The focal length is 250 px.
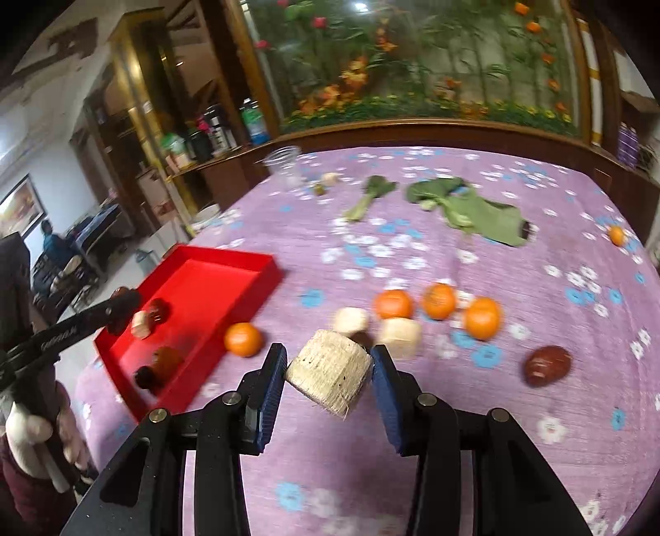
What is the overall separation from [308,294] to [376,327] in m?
0.088

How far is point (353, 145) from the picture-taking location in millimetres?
1205

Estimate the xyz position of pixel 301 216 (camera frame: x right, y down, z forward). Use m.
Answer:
(-0.041, -0.115, 0.414)

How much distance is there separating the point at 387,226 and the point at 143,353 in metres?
0.375

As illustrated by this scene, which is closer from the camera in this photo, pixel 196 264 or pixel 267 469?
pixel 267 469

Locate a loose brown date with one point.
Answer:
(548, 365)

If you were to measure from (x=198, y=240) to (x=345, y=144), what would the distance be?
1.076 meters

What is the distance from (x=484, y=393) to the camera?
5.95 inches

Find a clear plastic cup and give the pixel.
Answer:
(285, 163)

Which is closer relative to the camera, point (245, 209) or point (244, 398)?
point (244, 398)

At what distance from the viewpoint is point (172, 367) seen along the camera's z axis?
0.218 m

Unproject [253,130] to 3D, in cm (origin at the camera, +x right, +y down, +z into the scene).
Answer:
(-44.8, -95.7, 130.8)

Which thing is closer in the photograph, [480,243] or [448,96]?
[480,243]

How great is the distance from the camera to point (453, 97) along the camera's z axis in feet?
2.838

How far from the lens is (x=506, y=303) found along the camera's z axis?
200 mm

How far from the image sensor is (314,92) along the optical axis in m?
1.109

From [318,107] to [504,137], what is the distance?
99.5 centimetres

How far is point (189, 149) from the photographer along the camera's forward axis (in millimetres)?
1382

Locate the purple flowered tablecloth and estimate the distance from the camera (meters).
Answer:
(371, 474), 0.133 meters

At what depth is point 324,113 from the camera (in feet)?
3.849
